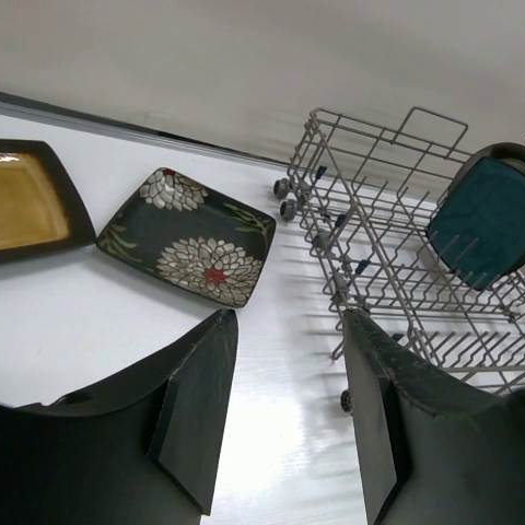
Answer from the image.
Horizontally, the flowered plate near x=182, y=232 is offset from the gripper to the left.
Looking down the gripper's axis, the fingertips are behind the flowered plate near x=182, y=232 by 30.8 centimeters.
